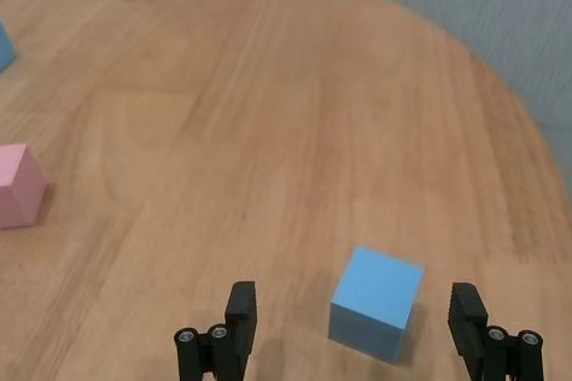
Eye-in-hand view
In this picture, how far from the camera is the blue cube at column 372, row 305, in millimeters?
181 millimeters.

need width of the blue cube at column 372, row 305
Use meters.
0.029 meters.

